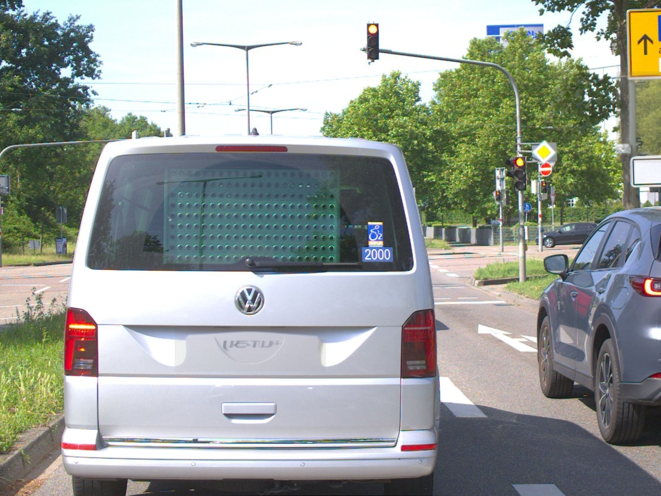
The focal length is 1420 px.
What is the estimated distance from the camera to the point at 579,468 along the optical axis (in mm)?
9035

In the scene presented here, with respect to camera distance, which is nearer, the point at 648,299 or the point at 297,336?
the point at 297,336

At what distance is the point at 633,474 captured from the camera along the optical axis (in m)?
8.83

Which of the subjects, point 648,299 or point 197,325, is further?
point 648,299

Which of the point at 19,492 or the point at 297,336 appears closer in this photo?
the point at 297,336

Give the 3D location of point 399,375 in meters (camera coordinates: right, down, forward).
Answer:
(0.32, 0.58, 6.46)

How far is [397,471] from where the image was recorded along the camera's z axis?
642 cm

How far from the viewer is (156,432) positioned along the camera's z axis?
644cm

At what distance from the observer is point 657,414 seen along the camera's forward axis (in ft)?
30.3

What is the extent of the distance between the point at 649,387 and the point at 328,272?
3.33m

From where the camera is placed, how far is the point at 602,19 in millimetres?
27135

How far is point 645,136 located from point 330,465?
708 inches

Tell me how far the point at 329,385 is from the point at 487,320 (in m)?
16.8

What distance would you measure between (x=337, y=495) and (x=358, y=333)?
74 centimetres

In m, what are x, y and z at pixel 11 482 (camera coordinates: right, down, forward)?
(-1.77, 1.29, 7.85)

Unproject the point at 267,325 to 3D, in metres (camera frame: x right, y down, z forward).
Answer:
(-0.30, 0.36, 6.68)

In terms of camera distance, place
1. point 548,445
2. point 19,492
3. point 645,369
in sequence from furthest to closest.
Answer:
1. point 548,445
2. point 645,369
3. point 19,492

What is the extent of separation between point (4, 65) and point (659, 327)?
70725 mm

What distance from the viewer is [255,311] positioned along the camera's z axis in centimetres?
632

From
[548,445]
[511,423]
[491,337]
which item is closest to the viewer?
[548,445]

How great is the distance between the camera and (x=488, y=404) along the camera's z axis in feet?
39.6

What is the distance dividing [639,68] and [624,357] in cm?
1802

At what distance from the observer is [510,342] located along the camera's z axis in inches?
736
